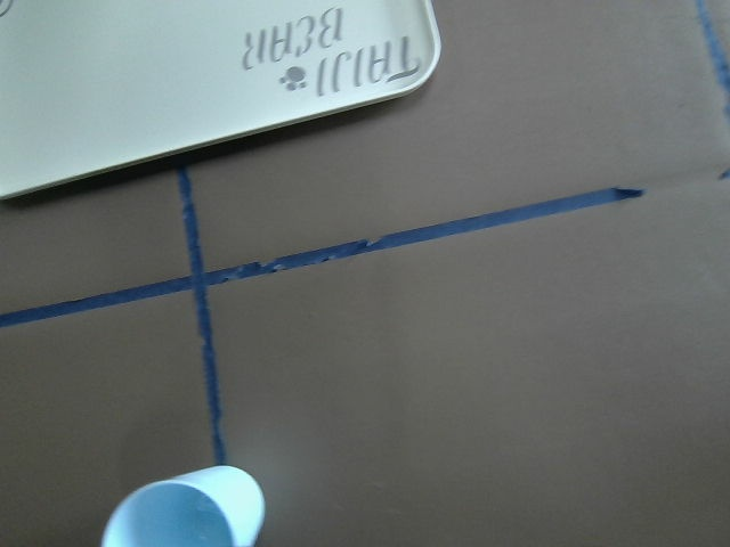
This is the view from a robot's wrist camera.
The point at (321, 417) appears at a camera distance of 370 mm.
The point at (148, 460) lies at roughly 377 mm from the camera.
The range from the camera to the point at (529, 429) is 356 mm.
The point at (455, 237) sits 376 mm from the camera.
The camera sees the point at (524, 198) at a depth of 375 mm.
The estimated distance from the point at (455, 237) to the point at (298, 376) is 149 mm.
